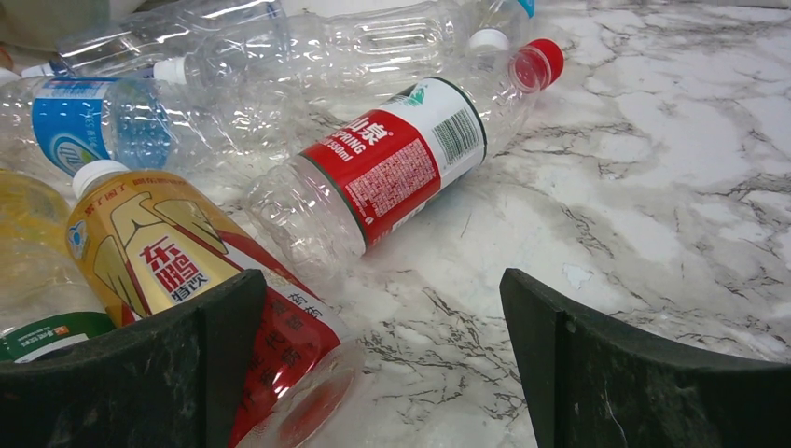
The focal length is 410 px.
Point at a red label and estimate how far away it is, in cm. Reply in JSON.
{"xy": [374, 159], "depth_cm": 19.7}
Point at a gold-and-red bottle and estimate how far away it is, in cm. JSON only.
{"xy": [158, 245], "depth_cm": 16.7}
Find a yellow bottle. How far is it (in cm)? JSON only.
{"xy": [53, 316], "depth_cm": 16.1}
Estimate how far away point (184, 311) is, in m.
0.10
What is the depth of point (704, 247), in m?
0.24
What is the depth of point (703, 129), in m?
0.29
